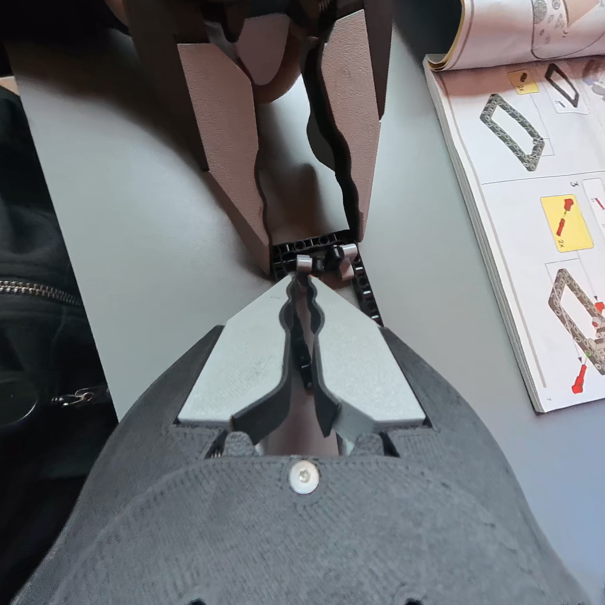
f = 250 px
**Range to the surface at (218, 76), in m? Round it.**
approximately 0.10 m

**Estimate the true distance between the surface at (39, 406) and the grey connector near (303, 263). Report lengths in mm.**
approximately 166 mm

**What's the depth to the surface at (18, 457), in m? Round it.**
approximately 0.14 m

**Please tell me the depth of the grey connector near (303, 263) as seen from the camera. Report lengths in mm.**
approximately 141 mm

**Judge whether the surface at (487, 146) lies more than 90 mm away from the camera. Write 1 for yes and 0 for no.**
1

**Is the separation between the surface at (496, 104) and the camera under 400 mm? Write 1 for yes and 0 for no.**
1

